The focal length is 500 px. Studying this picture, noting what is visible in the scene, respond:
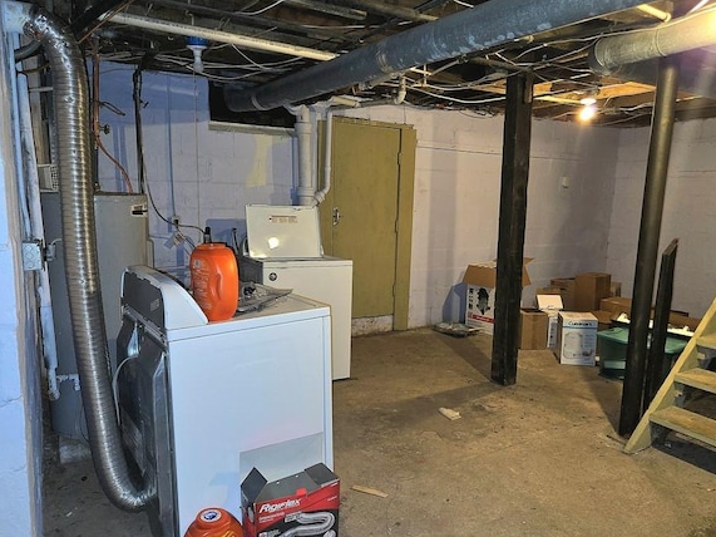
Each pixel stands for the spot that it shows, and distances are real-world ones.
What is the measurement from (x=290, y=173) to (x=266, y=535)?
2.83 metres

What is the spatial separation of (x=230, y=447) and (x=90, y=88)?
250 centimetres

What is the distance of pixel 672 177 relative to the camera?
5178 mm

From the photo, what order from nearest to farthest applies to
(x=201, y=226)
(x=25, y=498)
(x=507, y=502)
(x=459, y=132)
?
(x=25, y=498)
(x=507, y=502)
(x=201, y=226)
(x=459, y=132)

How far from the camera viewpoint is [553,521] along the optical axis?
2039 millimetres

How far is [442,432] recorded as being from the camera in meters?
2.81

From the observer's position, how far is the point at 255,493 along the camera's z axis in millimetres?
1735

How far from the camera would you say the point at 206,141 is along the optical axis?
144 inches

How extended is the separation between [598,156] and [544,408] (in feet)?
12.1

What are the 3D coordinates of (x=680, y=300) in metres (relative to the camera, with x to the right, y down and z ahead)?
(3.41, 0.34, 5.21)

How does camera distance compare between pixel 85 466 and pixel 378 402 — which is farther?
pixel 378 402

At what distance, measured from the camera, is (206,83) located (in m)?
3.62

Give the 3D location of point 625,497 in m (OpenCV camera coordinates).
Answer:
(1.20, 1.03, 2.20)

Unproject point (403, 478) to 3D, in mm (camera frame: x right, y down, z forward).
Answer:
(214, 992, 2346)

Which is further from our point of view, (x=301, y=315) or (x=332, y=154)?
(x=332, y=154)

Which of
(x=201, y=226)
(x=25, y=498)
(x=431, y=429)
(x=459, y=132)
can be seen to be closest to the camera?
(x=25, y=498)

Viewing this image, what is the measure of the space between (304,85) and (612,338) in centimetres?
275

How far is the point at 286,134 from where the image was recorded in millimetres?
3951

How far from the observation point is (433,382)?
3.55 metres

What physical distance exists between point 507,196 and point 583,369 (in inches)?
62.0

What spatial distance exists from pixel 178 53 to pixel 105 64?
0.57 meters

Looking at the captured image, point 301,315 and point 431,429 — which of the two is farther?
point 431,429

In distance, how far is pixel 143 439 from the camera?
1851 millimetres
